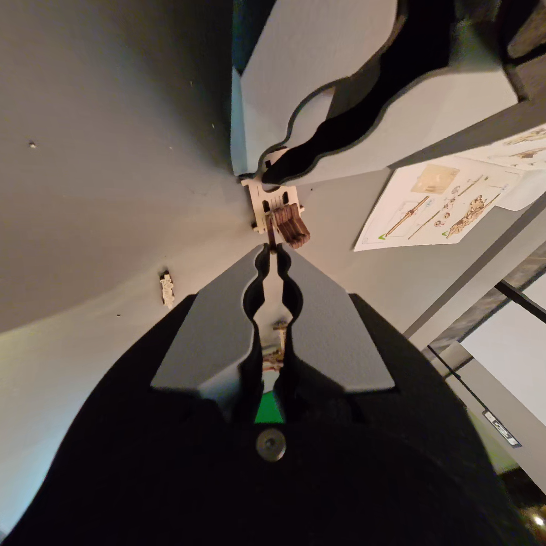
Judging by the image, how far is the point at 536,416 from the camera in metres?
3.404

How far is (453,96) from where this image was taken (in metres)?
0.067

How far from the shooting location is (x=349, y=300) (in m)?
0.092

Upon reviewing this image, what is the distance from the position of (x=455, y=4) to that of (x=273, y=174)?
0.264 ft

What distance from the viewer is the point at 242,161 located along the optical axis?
0.356 feet

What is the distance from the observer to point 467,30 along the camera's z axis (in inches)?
2.43

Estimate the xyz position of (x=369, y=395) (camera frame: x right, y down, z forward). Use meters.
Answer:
(0.024, 0.030, 0.063)

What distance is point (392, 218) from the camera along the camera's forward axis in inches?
8.50

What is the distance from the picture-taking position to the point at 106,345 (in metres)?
0.184

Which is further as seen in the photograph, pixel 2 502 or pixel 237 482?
pixel 2 502

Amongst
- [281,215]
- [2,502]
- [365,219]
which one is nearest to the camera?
[281,215]

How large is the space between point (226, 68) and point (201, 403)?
0.125 meters

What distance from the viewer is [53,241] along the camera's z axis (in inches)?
4.86

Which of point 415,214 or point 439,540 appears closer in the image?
point 439,540

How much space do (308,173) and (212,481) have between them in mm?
106

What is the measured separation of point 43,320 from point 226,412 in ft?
0.473

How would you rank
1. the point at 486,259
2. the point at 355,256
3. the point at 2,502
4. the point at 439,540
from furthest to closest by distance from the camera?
the point at 486,259 > the point at 2,502 > the point at 355,256 > the point at 439,540

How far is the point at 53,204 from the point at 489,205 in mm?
354

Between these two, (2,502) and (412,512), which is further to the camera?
(2,502)

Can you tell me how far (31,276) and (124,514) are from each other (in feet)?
0.457

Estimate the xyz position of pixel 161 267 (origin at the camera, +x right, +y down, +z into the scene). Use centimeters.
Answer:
(-7.0, -0.4, 15.9)

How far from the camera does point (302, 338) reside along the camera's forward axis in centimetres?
7.7

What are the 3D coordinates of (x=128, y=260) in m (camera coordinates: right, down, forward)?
(-0.084, -0.008, 0.146)
